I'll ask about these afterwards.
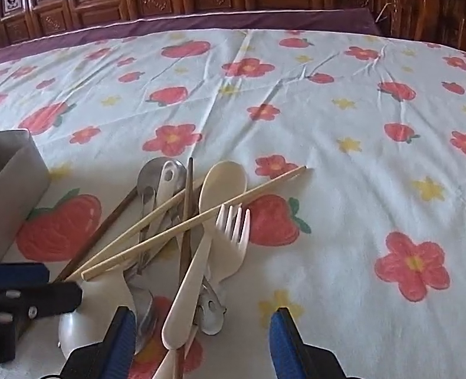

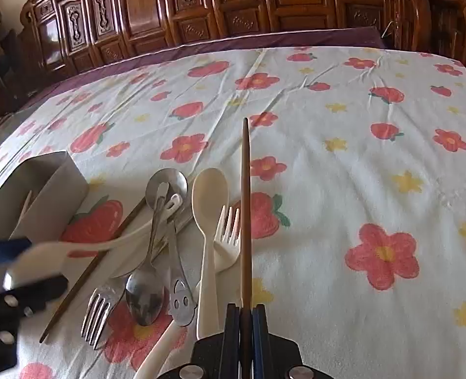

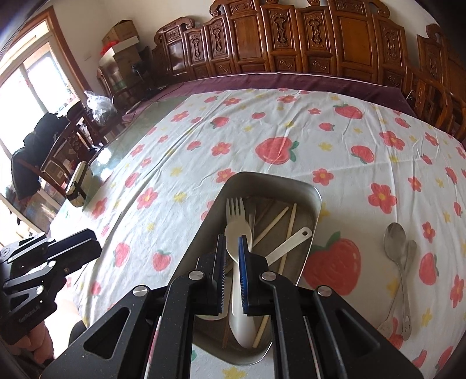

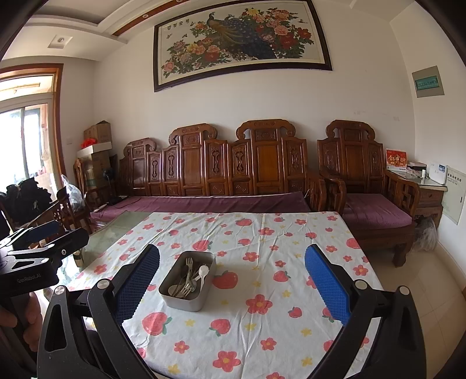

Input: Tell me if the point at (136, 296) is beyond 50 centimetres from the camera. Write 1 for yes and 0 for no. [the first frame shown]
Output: 0
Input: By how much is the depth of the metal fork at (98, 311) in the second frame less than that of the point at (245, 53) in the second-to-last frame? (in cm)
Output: 76.1 centimetres.
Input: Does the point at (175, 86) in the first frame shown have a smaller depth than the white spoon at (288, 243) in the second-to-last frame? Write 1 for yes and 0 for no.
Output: 0
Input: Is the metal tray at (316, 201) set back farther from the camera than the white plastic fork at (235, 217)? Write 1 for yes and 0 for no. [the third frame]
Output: 0
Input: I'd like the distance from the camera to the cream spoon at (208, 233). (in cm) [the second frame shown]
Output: 23.2 centimetres.
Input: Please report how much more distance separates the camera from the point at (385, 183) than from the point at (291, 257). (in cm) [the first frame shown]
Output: 4.8 centimetres.
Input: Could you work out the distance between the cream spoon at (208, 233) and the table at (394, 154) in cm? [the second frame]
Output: 19.4 centimetres.
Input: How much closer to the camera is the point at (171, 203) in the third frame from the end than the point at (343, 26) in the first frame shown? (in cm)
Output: 65.1 centimetres.
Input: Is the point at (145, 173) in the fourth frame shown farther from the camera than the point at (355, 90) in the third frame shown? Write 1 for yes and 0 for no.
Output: 1
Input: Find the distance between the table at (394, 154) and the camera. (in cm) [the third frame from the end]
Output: 26.6 centimetres.
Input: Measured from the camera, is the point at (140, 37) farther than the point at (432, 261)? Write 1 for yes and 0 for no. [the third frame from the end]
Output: 1
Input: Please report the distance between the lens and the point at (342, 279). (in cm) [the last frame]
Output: 7.3 centimetres.
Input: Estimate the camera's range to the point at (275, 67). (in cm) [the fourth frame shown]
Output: 126.1 centimetres.
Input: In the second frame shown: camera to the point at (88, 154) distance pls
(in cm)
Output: 40.4 centimetres.
